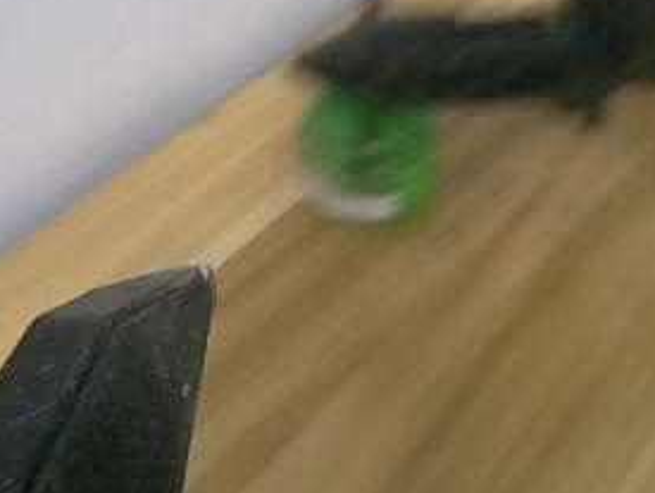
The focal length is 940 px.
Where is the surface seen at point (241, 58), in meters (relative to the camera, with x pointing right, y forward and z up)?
(-0.033, 0.377, 0.074)

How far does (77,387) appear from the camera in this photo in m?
0.07

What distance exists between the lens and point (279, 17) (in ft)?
1.25

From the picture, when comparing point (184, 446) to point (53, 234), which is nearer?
point (184, 446)

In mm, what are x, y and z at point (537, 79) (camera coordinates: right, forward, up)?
(64, 280, 51)

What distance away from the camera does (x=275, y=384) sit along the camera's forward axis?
281 millimetres

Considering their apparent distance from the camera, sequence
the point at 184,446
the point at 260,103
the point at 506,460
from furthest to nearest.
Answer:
the point at 260,103 > the point at 506,460 > the point at 184,446

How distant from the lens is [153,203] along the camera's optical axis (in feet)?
1.07

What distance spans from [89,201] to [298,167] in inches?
2.79

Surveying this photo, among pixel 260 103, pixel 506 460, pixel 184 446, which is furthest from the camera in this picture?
pixel 260 103

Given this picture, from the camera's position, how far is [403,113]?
31.0cm

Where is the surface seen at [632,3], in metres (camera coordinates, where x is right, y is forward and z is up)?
(0.087, 0.258, 0.070)

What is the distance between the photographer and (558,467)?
261 millimetres

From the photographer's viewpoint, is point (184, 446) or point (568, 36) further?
point (568, 36)

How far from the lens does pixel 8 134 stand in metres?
0.31

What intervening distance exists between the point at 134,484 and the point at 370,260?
0.753ft

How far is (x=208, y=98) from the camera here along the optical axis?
0.37 metres

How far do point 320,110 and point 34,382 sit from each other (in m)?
0.24

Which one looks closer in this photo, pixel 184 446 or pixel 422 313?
pixel 184 446

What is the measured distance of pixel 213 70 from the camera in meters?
0.37

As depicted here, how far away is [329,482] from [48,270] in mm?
115

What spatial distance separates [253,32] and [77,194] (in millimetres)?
92

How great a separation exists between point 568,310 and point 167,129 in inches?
6.51
